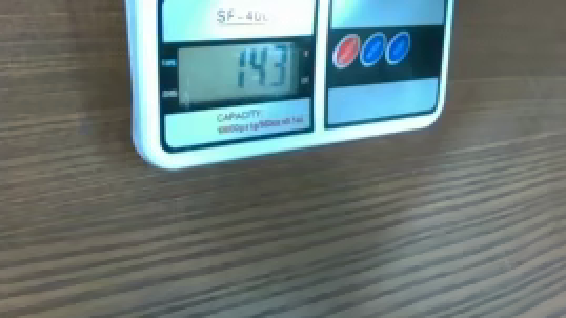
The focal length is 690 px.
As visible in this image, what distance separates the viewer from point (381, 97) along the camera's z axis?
0.29 m

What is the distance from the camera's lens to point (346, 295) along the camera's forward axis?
0.32 meters

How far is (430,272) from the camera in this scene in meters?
0.35

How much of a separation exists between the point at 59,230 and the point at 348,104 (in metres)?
0.12

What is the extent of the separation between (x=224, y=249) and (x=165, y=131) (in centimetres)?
6.2

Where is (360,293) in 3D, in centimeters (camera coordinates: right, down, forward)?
(3.6, 6.4, 32.0)

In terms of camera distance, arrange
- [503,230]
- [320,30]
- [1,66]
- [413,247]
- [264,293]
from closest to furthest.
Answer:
1. [1,66]
2. [320,30]
3. [264,293]
4. [413,247]
5. [503,230]

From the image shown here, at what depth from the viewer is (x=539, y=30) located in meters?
0.38

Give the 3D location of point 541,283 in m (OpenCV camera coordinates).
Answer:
(0.154, 0.074, 0.404)

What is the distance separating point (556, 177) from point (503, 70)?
0.08 metres

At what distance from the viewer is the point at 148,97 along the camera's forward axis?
231 millimetres

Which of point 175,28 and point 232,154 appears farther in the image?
point 232,154

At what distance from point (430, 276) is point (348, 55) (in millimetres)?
132

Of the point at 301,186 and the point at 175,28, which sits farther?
the point at 301,186

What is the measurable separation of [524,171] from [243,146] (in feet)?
0.64

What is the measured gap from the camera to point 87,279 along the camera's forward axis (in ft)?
0.80

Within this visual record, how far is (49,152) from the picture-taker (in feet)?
0.75

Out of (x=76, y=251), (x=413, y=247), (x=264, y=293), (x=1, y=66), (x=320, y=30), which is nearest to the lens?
(x=1, y=66)

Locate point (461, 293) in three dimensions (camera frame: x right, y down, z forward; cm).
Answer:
(9.5, 7.2, 36.2)

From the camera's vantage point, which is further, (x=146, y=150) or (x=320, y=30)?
(x=320, y=30)

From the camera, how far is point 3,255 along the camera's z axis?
0.23 meters

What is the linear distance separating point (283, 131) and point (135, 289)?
0.08 m

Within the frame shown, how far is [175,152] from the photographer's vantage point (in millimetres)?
240
